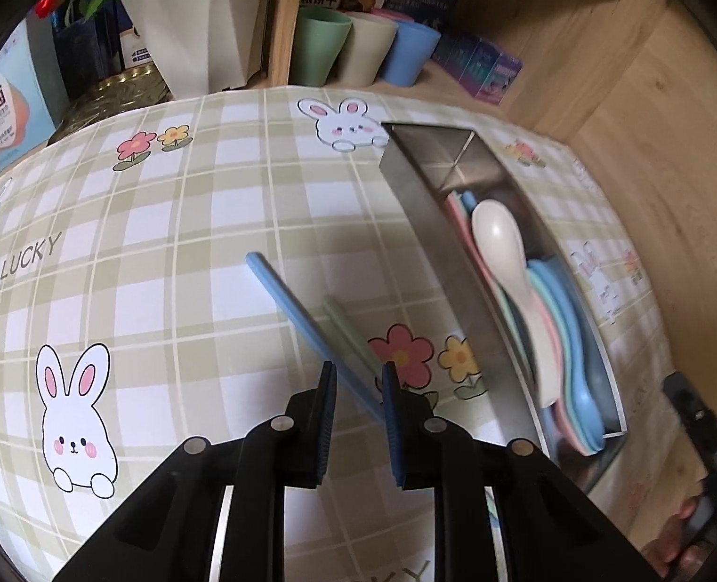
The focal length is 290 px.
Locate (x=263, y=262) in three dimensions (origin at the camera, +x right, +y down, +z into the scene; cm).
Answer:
(-5.4, -1.6, 15.9)

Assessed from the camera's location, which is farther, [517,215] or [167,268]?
[517,215]

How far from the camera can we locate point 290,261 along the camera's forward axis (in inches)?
6.53

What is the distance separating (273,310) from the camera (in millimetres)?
151

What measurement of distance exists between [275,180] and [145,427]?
178 millimetres

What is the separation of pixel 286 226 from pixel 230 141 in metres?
0.104

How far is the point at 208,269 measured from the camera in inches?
5.96

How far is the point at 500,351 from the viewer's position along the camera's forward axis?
0.138m

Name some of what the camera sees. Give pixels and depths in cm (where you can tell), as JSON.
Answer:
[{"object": "green chopstick", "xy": [350, 330], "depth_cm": 15.5}, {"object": "cream spoon", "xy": [498, 236], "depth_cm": 18.5}, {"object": "long steel tray", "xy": [421, 208], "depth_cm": 17.7}, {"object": "blue chopstick", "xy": [289, 302], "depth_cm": 15.2}, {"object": "carton", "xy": [11, 109]}, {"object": "white plant pot", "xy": [195, 34]}]

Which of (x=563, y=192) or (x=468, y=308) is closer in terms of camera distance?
(x=468, y=308)

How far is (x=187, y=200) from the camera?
0.167 meters

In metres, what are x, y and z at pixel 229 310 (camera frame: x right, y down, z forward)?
(-0.069, 0.011, 0.145)

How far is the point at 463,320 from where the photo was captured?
0.168 m

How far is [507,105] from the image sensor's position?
413mm

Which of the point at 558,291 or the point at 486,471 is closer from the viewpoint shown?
the point at 486,471

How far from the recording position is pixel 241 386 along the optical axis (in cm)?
13.0

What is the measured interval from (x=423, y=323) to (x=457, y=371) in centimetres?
3.6

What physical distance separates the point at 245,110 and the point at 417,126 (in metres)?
0.160
